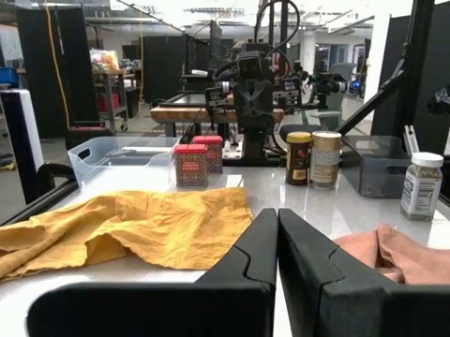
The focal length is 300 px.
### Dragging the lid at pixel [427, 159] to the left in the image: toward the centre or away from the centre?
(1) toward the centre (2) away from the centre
1

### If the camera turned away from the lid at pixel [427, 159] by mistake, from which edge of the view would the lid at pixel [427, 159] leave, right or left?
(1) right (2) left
1

